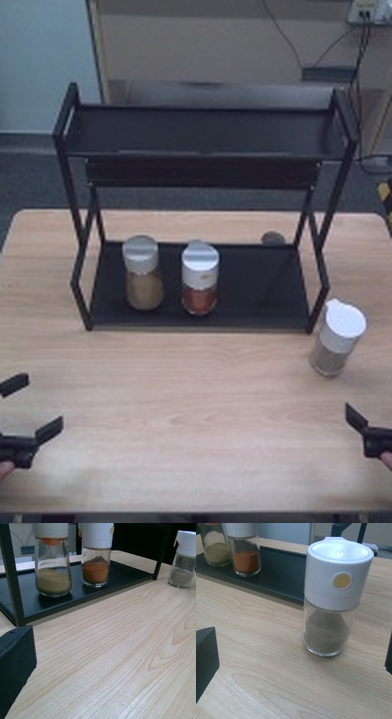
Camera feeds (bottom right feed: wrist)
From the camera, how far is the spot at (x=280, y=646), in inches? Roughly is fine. Approximately 10 in
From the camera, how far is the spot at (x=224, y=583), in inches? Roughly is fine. Approximately 15 in
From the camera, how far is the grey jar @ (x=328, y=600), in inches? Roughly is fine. Approximately 7 in
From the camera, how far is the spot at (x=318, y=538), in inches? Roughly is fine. Approximately 67 in
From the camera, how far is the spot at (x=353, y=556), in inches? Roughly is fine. Approximately 6 in
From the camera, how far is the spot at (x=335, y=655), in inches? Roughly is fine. Approximately 9 in
